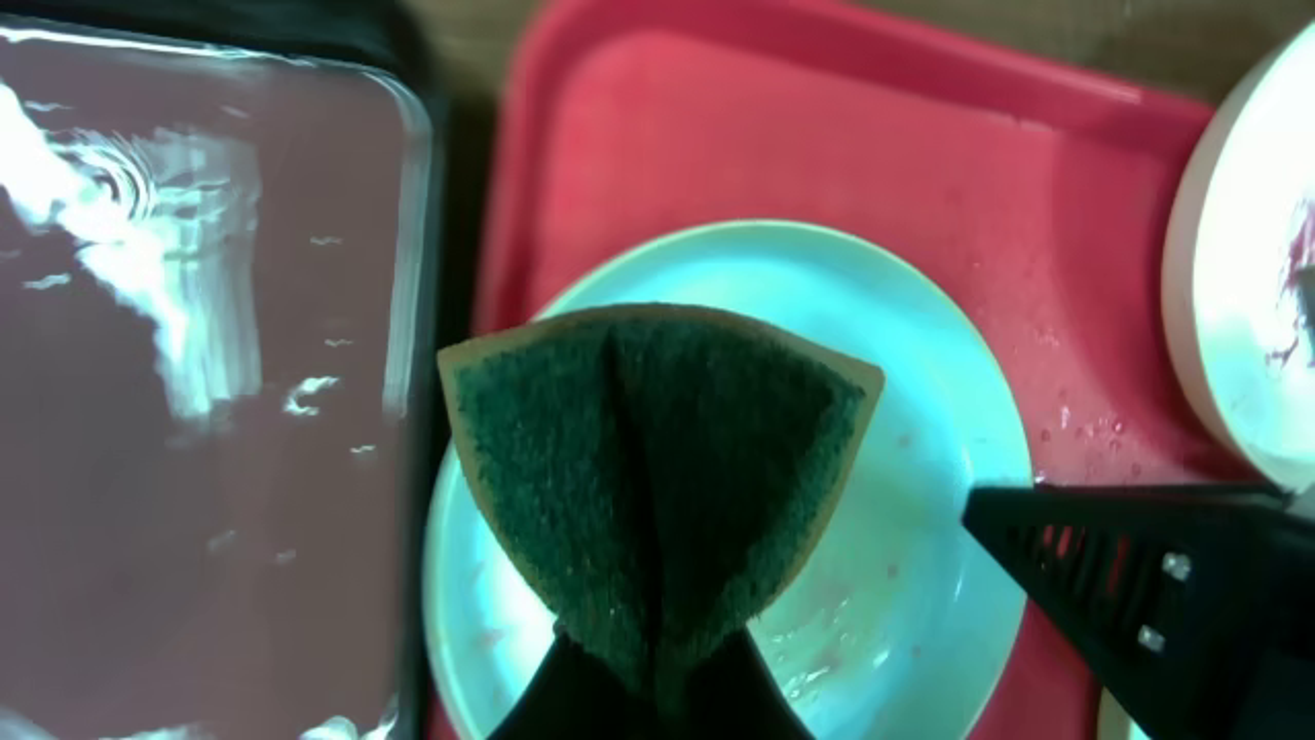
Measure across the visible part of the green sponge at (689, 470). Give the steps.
Actual span ≈ 4.2 cm
Endpoints: (529, 324), (797, 570)
Span in the image = √((797 - 529)² + (570 - 324)²) = 364 px
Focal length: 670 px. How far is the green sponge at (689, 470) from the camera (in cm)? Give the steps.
Distance = focal length × actual span / span in the image = 670 × 4.2 / 364 = 7.7 cm
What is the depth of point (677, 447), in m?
0.077
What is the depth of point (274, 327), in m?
0.179
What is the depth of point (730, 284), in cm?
20.1
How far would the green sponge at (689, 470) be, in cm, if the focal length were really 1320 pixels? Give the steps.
Distance = focal length × actual span / span in the image = 1320 × 4.2 / 364 = 15.2 cm
